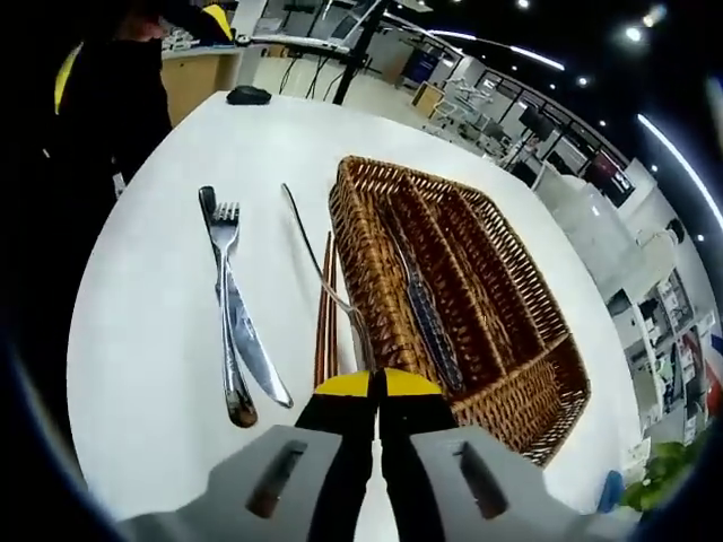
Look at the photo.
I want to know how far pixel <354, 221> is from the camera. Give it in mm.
~198 millimetres
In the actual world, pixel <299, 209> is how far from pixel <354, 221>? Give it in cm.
~7.8 centimetres
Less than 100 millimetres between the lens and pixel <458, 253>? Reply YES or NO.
NO
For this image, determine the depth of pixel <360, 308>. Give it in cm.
~18.0 centimetres
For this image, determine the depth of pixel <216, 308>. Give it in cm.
~14.8 centimetres
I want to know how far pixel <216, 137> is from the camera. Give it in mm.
~264 millimetres
